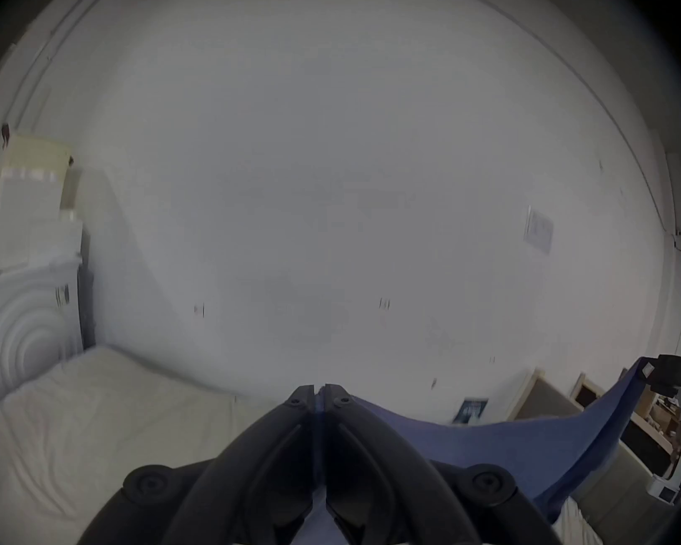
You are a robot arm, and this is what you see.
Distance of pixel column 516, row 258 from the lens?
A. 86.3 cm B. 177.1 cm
A
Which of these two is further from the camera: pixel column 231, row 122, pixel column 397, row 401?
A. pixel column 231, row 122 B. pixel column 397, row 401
B
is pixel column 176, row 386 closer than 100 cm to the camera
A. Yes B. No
A
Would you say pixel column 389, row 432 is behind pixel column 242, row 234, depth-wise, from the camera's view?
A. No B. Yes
A
